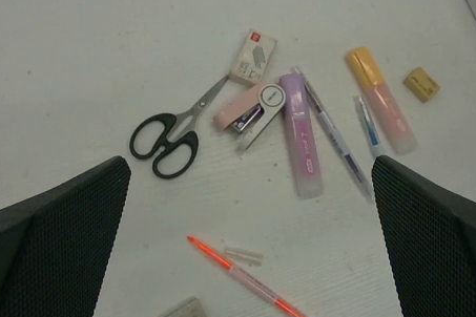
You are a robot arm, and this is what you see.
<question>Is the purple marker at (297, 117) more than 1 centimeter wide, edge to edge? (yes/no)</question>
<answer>Yes</answer>
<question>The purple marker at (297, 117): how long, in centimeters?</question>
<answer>12</answer>
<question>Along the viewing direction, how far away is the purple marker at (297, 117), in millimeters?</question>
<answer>386</answer>
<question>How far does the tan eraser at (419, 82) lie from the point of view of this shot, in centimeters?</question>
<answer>43</answer>
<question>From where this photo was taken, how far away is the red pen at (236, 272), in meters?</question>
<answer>0.35</answer>
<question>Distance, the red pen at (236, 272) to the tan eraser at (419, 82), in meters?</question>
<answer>0.26</answer>
